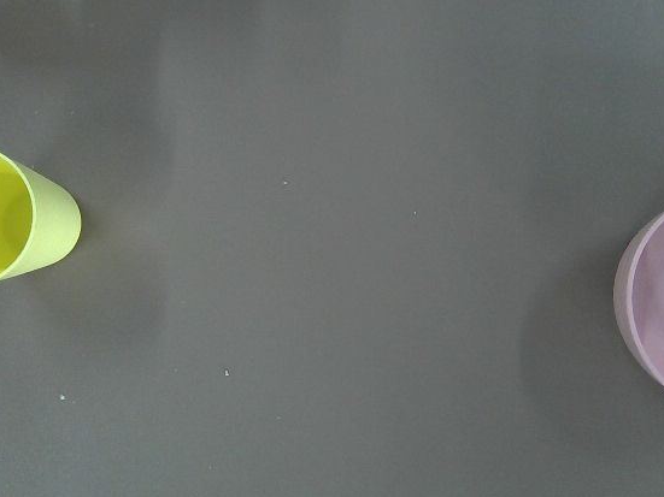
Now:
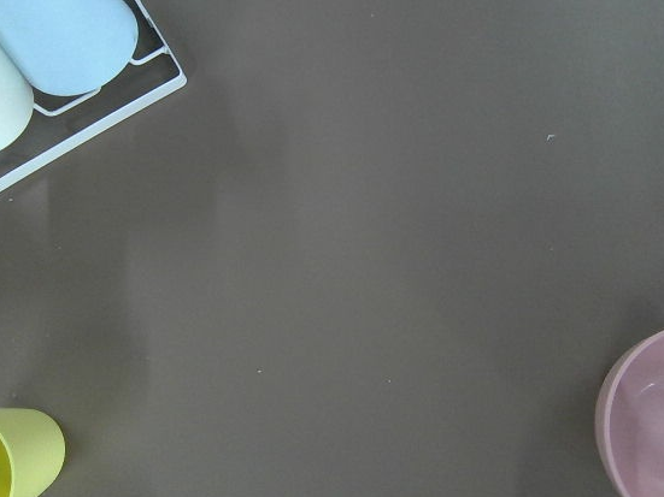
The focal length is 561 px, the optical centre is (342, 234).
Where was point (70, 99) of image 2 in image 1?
out of view
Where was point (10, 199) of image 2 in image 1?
out of view
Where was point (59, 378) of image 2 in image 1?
[80, 157]
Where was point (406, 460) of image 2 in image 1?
[419, 289]
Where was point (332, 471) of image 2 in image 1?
[344, 288]
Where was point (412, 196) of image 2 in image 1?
[468, 28]
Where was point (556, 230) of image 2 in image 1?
[610, 86]
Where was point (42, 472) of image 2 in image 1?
[59, 238]
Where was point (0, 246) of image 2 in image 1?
[30, 12]
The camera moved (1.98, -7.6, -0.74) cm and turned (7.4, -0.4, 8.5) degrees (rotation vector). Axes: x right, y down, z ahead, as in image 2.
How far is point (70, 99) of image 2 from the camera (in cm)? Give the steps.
In image 1: out of view, so can't triangulate
Depth: about 41.4 cm
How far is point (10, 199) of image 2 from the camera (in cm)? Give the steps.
In image 1: out of view, so can't triangulate
Depth: about 40.4 cm
